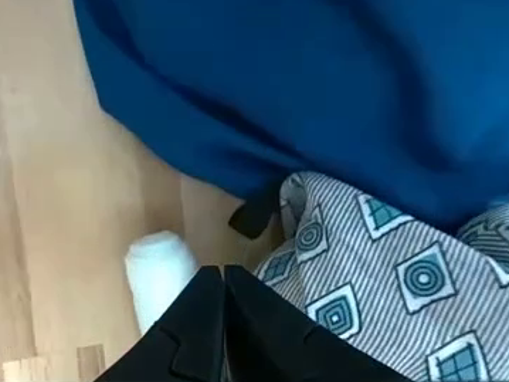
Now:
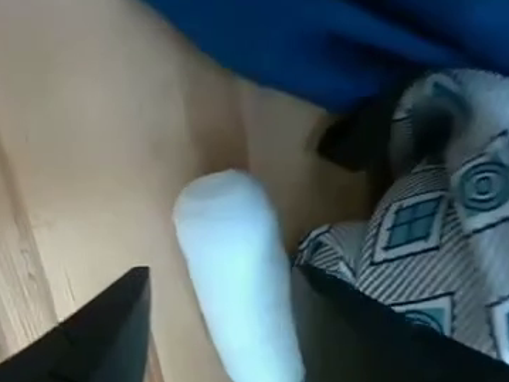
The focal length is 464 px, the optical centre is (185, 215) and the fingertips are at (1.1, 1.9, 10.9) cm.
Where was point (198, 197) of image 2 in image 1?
[143, 245]
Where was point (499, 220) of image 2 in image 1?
[314, 255]
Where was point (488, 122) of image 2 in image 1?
[313, 200]
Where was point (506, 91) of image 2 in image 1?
[325, 183]
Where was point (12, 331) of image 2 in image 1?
out of view
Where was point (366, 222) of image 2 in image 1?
[257, 270]
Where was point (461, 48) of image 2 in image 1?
[303, 159]
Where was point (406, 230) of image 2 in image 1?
[273, 270]
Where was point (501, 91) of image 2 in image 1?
[321, 183]
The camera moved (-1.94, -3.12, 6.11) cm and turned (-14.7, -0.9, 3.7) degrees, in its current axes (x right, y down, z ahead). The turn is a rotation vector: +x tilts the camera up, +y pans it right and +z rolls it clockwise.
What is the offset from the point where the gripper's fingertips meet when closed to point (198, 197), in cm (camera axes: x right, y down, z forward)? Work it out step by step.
Same point in image 1: (143, 245)
Lens distortion: small
Corrected for the turn = (143, 245) rotated by (14.7, 0.9, -3.7) degrees = (148, 127)
Parallax in y = 127 - 197 = -70 px
Pixels from centre = 127 - 215 = -88 px
Depth = (focal length * move down - pixels from centre * move ahead) / parallax = (464 * (-3.12) - (-88) * 6.11) / (-70) = (-1447.68 - (-537.68)) / (-70) = -910 / (-70) = 13.0 cm
Right of the camera = (x - centre x) * depth / focal length = (198 - 185) * 13.0 / 464 = 0.4 cm
Down from the camera = (y - centre y) * depth / focal length = (197 - 215) * 13.0 / 464 = -0.5 cm
From the fingertips = (right, down, depth) - fingertips = (0.4, -0.5, 13.0) - (1.1, 1.9, 10.9) = (-0.7, -2.4, 2.1) cm
Between the fingers? no
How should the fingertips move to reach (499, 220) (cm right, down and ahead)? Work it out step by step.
Same point in image 1: (314, 255)
Lens distortion: small
Corrected for the turn = (314, 255) rotated by (14.7, 0.9, -3.7) degrees = (322, 126)
Parallax in x = 322 - 499 = -177 px
Pixels from centre = 322 - 185 = 137 px
Depth = (focal length * move right - pixels from centre * move ahead) / parallax = (464 * (-1.94) - 137 * 6.11) / (-177) = (-900.16 - 837.07) / (-177) = -1737.23 / (-177) = 9.8 cm
Right of the camera = (x - centre x) * depth / focal length = (499 - 185) * 9.8 / 464 = 6.6 cm
Down from the camera = (y - centre y) * depth / focal length = (220 - 215) * 9.8 / 464 = 0.1 cm
From the fingertips = (right, down, depth) - fingertips = (6.6, 0.1, 9.8) - (1.1, 1.9, 10.9) = (5.5, -1.8, -1.1) cm
Between the fingers? no
